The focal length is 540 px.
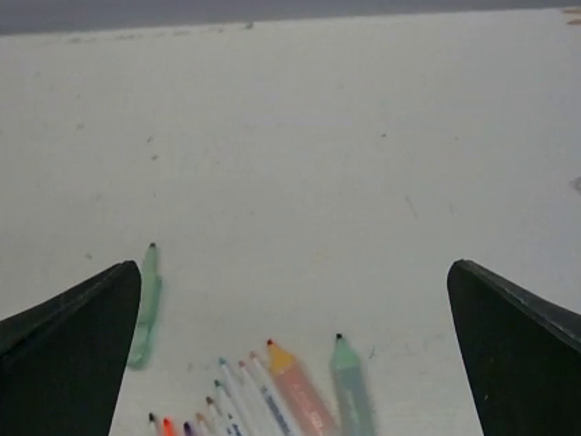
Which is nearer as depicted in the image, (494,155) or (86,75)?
(494,155)

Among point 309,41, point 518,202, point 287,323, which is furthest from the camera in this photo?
point 309,41

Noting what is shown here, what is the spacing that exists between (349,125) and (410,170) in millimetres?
86

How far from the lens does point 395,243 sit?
1.662ft

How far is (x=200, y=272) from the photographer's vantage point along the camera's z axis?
51.4 cm

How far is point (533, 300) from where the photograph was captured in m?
0.113

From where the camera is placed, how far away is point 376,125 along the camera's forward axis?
57.6 centimetres

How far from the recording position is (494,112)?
568mm

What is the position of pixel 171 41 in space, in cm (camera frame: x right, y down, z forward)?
(-15.1, -22.5, 67.5)

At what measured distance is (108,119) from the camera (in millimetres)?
620

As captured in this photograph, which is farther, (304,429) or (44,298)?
(44,298)

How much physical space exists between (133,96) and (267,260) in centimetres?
27.6

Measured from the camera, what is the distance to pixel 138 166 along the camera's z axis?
1.915 feet

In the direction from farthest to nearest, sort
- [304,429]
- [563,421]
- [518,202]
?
[518,202] → [304,429] → [563,421]

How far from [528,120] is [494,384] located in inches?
19.91

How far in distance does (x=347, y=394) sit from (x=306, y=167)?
23.1 centimetres

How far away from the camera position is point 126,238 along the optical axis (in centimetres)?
54.1

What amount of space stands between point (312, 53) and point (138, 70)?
0.215 m

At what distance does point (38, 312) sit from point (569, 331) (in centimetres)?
9.9

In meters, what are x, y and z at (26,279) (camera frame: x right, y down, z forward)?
(-0.258, 0.060, 0.530)

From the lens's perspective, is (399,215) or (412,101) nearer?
(399,215)

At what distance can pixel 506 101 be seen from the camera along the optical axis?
57.3 cm

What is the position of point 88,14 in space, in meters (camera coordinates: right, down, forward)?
(-0.273, -0.275, 0.712)
